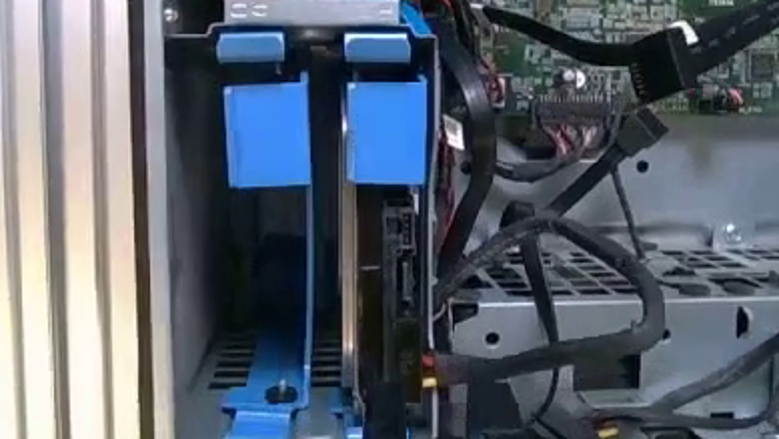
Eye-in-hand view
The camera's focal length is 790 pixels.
Q: Quick one: depth of the connector located at x=661, y=71?
Options: 0.79 metres | 0.37 metres | 0.17 metres | 0.08 metres
A: 0.17 metres
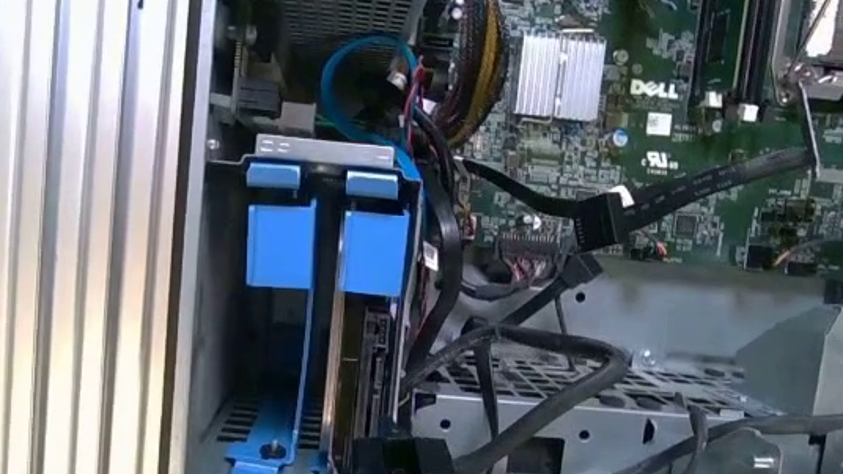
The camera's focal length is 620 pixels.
Q: Quick one: depth of the connector located at x=601, y=227?
Options: 0.27 metres | 0.10 metres | 0.16 metres
A: 0.16 metres
